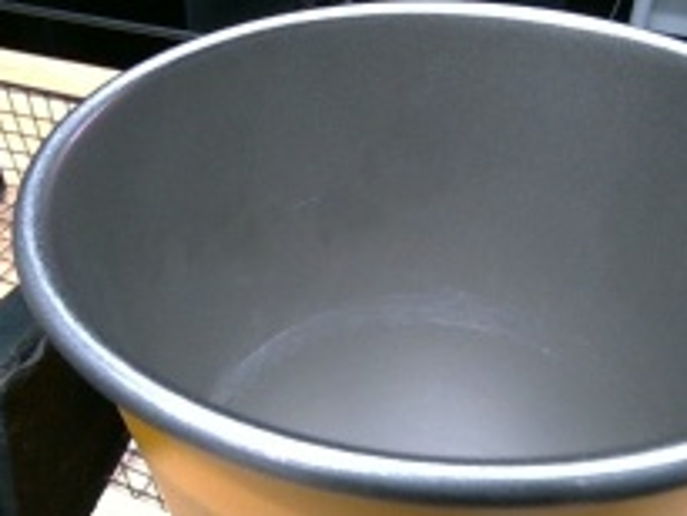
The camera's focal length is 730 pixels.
pixel (x=588, y=31) distance from lens: 0.09 m.
more distant: pixel (x=263, y=1) or pixel (x=61, y=68): Pixel (x=263, y=1).
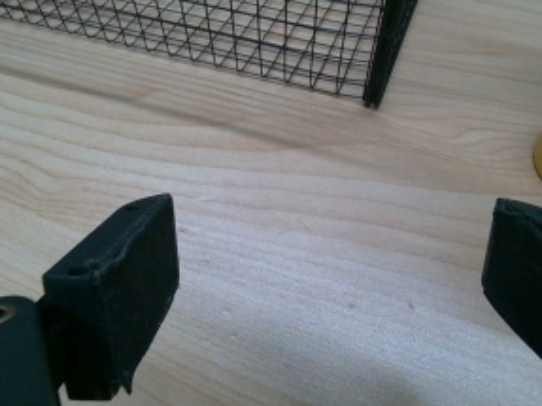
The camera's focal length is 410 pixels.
pixel (x=293, y=178) distance from lens: 0.17 m.
more distant: pixel (x=0, y=21) or pixel (x=97, y=121): Pixel (x=0, y=21).
